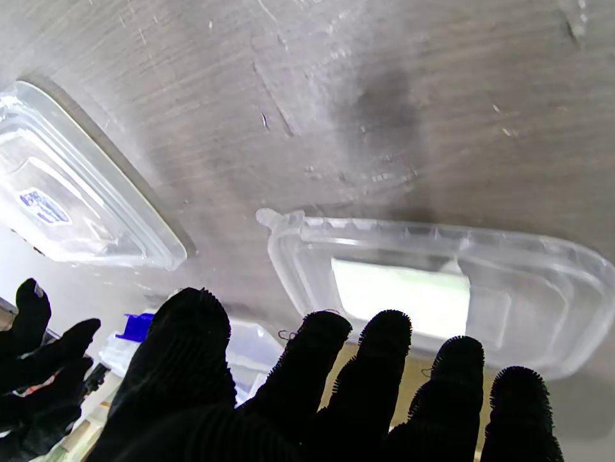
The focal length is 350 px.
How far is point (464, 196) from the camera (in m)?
0.140
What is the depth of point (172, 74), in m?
0.151
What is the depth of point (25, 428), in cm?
21.3
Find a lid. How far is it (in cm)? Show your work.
Pixel: (530, 300)
Endpoints: (271, 258), (613, 319)
Apparent span = √((613 − 271)² + (319 − 258)²) = 347 px
Physical span ≈ 18.2 cm
Distance = focal length × physical span / apparent span = 350 × 18.2 / 347 = 18.4 cm
